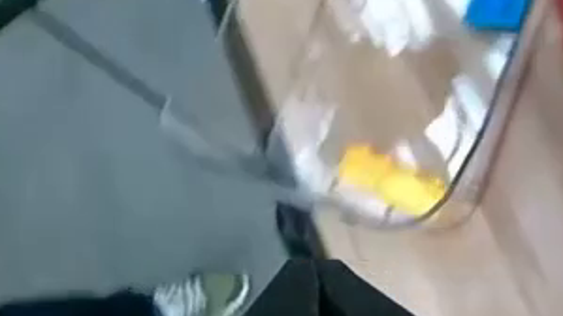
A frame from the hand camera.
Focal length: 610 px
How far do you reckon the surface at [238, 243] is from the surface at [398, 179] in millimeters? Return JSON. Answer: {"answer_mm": 895}
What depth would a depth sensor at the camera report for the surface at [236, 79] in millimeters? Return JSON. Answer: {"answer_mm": 460}
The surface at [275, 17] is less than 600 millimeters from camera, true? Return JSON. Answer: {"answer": true}
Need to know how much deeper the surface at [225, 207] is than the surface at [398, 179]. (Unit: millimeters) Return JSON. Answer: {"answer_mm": 901}
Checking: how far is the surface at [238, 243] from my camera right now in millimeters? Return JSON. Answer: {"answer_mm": 1250}
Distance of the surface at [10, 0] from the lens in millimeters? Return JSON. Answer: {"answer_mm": 559}
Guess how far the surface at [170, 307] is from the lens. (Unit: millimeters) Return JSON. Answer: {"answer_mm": 1206}
